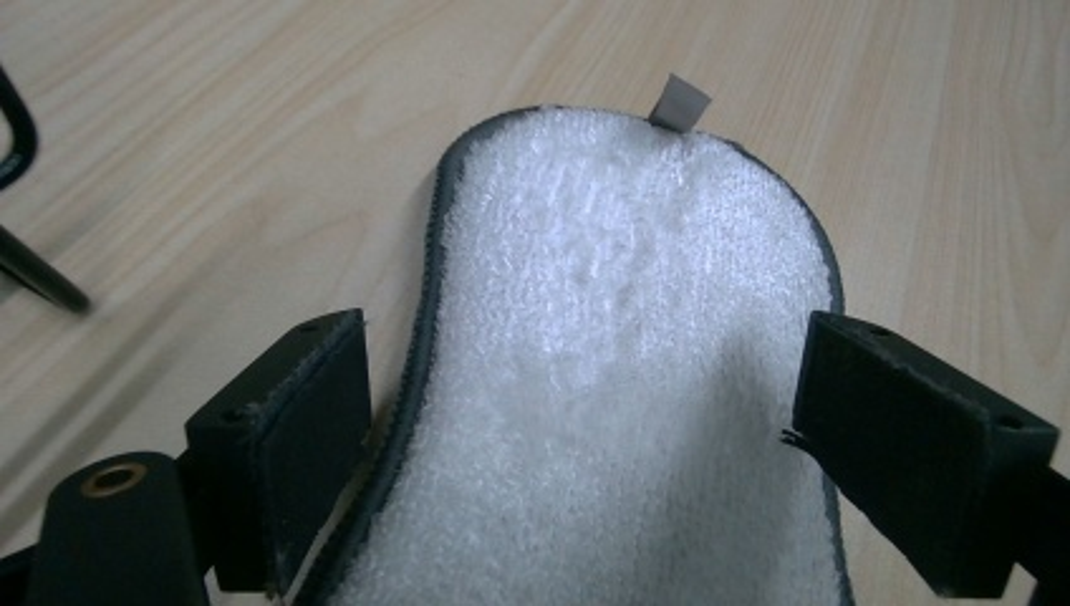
[INFO] the small grey tag seen at (682, 102) depth from viewpoint: 0.136 m
[INFO] breadth of the small grey tag seen at (682, 102): 0.012 m
